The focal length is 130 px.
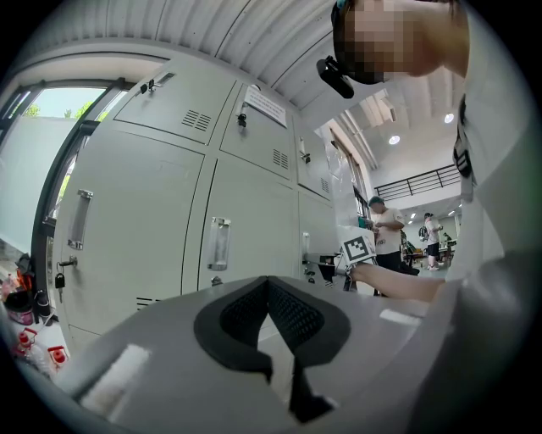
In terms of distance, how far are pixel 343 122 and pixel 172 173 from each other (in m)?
5.212

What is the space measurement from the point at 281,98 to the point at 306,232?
5.566 feet

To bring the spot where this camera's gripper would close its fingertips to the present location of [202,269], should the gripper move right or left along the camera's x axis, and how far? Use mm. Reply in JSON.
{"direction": "left", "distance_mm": 139}

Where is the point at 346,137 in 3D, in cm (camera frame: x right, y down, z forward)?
(281.9, -279.7, 377.9)

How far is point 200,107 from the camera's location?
0.277m

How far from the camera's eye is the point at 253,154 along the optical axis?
362mm

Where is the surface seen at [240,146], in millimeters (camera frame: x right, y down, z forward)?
(-80, -200, 340)

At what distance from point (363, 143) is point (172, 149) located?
20.468 ft

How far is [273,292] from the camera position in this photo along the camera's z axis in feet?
0.311

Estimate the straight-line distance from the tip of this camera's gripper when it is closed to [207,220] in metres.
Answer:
0.201

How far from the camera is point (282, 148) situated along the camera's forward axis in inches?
17.83

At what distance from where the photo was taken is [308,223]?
17.98 inches

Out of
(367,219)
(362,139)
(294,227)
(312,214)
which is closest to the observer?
(294,227)

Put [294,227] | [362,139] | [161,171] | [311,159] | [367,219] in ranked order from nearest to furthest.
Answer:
[161,171] → [294,227] → [311,159] → [367,219] → [362,139]

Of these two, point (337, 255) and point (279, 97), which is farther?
point (279, 97)

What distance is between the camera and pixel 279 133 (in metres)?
0.464

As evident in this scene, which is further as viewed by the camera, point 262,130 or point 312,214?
point 312,214

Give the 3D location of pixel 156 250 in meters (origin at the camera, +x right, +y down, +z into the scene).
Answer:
(-0.204, 0.064, 0.183)

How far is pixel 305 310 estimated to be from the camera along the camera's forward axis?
0.212ft

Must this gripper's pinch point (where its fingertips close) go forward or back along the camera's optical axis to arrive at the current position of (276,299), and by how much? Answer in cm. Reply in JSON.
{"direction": "back", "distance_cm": 2.0}

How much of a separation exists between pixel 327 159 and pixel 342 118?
4.321 meters

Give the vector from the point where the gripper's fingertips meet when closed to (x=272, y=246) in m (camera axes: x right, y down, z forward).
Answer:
(0.002, 0.031, 0.229)

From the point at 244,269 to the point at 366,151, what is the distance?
6.620 m

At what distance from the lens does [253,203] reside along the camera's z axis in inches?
13.00

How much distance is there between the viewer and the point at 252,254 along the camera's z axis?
0.983ft

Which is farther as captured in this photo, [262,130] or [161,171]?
[262,130]

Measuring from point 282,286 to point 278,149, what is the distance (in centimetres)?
45.4
